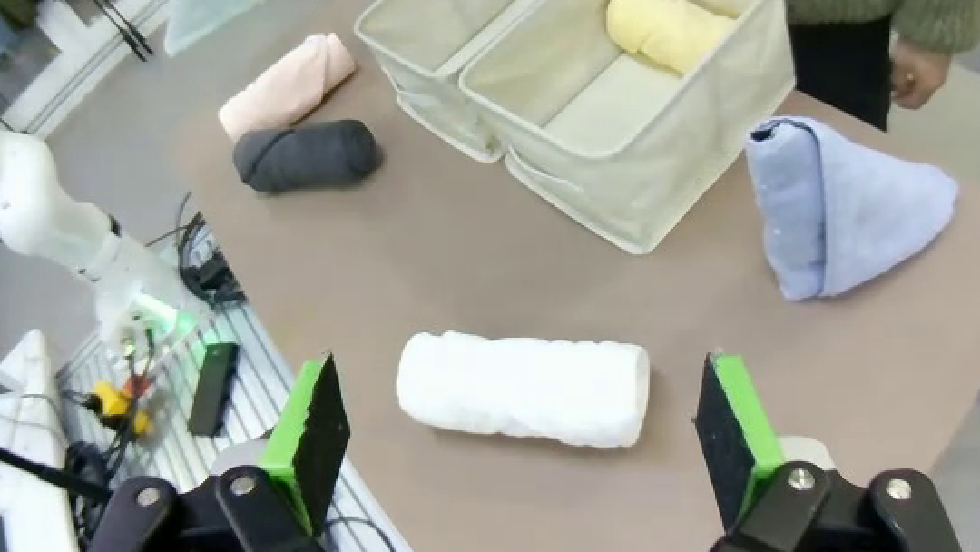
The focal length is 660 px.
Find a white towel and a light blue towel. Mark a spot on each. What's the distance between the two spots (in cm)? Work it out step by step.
White towel: at (527, 387), depth ≈ 49.4 cm
Light blue towel: at (832, 206), depth ≈ 43.7 cm
Offset in the image plane ≈ 26.1 cm
Depth offset = 49.4 - 43.7 = 5.7 cm
Distance = √(offset in the image plane² + depth offset²) = √(26.1² + 5.7²) = 26.7 cm
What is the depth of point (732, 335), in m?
0.537
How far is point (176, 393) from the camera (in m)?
0.924
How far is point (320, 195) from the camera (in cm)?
84.0
